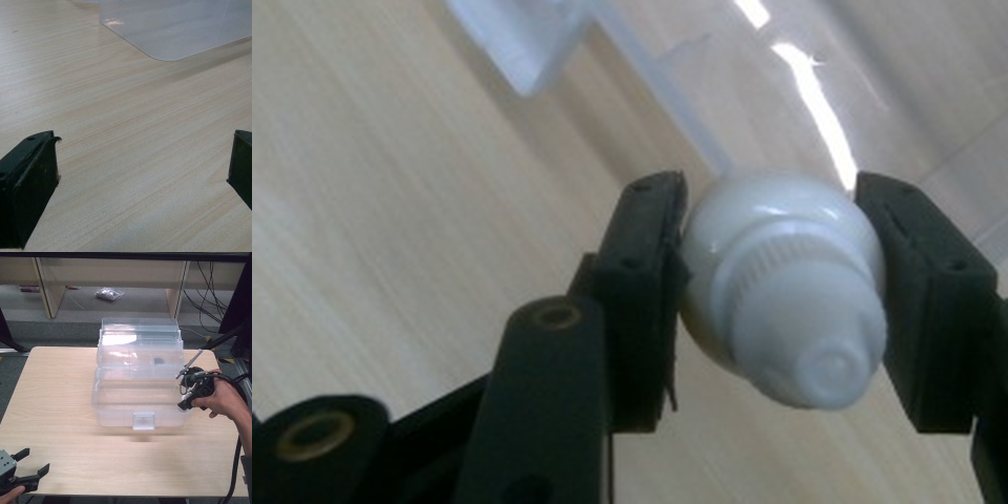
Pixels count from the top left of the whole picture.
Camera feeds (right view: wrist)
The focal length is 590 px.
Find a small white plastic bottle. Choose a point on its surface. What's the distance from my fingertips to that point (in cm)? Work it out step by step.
Where the fingertips would meet: pixel (757, 223), depth ~ 11.2 cm
Small white plastic bottle: pixel (784, 285), depth ~ 7.2 cm
Ahead = object depth - fingertip depth = 7.2 - 11.2 = -4.0 cm
Right of the fingertips ~ 0.0 cm
Down from the fingertips ~ 0.5 cm
Distance = sqrt(ahead**2 + right**2 + down**2) = sqrt((-4.0)**2 + 0.0**2 + 0.5**2) = 4.0 cm
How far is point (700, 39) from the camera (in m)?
0.259
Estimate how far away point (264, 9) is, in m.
0.249
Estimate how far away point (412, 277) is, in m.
0.249
